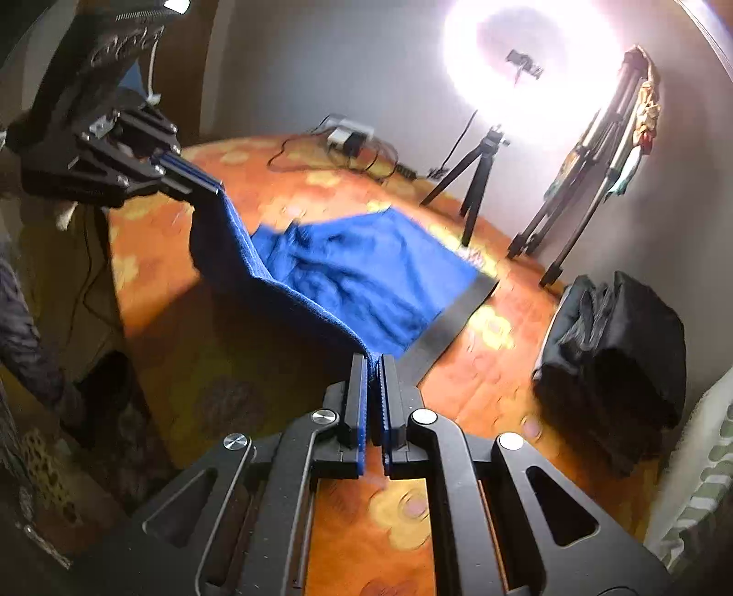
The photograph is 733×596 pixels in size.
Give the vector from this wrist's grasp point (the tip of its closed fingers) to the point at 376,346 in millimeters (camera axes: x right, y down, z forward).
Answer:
(8, 13, 129)

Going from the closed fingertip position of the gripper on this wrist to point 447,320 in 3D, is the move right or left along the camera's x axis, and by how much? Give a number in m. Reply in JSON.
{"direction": "right", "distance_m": 0.083}

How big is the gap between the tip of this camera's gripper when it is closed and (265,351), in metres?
0.131

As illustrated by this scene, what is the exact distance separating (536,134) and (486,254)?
275mm

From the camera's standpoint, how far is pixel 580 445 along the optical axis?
237 mm

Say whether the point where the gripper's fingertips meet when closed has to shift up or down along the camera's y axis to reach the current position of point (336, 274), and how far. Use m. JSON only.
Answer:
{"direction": "up", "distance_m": 0.055}

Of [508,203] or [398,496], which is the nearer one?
[398,496]

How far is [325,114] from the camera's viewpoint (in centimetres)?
74.1

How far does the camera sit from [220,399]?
0.185 m

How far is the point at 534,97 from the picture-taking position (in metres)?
0.379

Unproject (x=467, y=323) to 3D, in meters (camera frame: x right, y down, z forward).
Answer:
(0.119, 0.037, 0.321)

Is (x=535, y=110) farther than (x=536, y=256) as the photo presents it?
No

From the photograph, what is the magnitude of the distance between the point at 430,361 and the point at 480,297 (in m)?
0.141

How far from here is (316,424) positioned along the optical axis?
0.074m

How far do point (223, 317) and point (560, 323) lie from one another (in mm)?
402

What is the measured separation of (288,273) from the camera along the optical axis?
287 mm

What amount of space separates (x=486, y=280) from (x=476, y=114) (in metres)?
0.382

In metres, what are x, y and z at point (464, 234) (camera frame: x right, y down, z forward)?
(0.161, -0.095, 0.442)

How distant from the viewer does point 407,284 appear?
323 millimetres

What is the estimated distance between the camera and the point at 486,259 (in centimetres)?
44.5

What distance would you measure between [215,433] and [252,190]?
35.3 cm

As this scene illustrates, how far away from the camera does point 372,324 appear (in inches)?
10.76

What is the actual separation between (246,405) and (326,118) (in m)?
0.829

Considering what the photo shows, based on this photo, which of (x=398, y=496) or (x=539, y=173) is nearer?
(x=398, y=496)

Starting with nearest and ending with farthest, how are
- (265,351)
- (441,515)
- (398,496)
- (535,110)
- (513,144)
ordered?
(441,515)
(398,496)
(265,351)
(535,110)
(513,144)

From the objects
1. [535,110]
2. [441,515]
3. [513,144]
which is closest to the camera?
[441,515]

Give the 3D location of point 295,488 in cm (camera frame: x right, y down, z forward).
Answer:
(-1.6, 4.3, 5.0)
